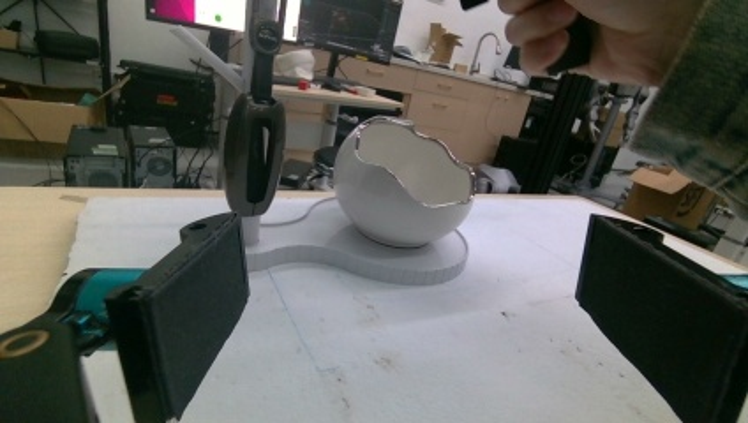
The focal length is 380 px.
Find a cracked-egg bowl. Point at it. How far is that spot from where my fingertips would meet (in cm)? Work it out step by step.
Where the fingertips would meet: pixel (406, 236), depth ≈ 11.4 cm
Cracked-egg bowl: pixel (401, 187), depth ≈ 31.0 cm
Ahead = object depth - fingertip depth = 31.0 - 11.4 = 19.6 cm
Right of the fingertips ≈ 1.2 cm
Down from the fingertips ≈ -2.7 cm
Distance = √(ahead² + right² + down²) = √(19.6² + 1.2² + (-2.7)²) = 19.8 cm
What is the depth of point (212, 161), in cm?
246.5
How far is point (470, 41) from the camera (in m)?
3.507
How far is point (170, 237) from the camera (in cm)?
32.6
